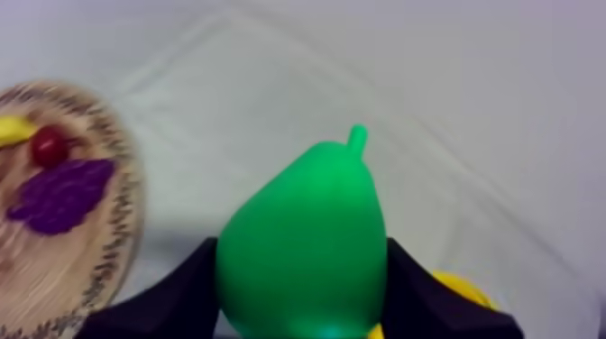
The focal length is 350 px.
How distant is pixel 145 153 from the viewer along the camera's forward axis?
34.9cm

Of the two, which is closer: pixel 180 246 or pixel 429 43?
pixel 180 246

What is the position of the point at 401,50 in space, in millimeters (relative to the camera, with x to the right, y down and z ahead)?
(119, -162, 442)

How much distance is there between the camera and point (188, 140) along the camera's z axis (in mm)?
372

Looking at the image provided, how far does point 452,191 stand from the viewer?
0.479 metres

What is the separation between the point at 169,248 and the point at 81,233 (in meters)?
0.097

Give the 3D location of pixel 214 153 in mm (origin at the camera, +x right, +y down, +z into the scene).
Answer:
(-109, -19, 377)

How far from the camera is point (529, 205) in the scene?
503mm

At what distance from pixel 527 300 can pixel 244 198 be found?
0.469 m

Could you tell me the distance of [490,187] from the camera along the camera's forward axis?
50.7 cm

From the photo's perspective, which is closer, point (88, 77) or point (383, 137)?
point (88, 77)

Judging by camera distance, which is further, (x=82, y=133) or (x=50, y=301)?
(x=82, y=133)

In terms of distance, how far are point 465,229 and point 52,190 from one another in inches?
20.00

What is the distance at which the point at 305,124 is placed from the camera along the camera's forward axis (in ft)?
1.412

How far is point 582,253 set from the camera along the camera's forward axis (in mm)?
512

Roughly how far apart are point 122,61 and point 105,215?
0.636 feet

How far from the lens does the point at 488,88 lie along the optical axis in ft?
1.381
